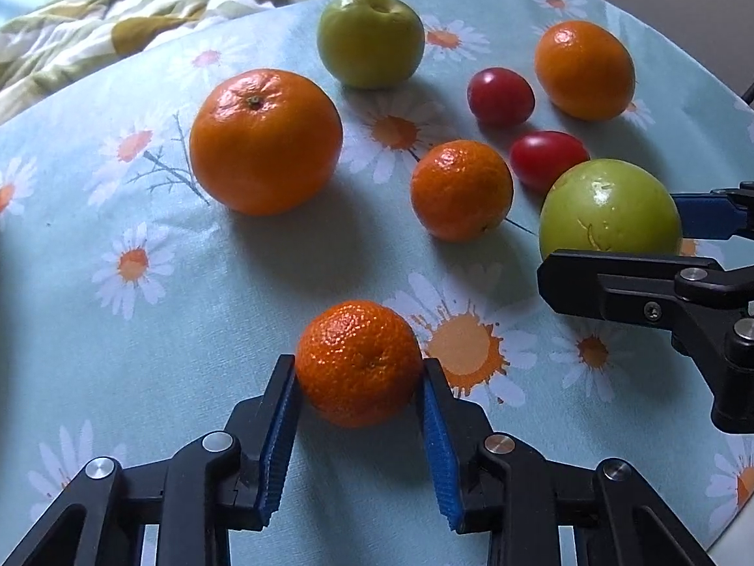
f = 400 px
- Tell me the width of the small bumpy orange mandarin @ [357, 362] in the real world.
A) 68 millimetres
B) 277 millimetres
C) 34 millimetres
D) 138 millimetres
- C
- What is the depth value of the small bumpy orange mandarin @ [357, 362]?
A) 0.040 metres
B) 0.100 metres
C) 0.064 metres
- B
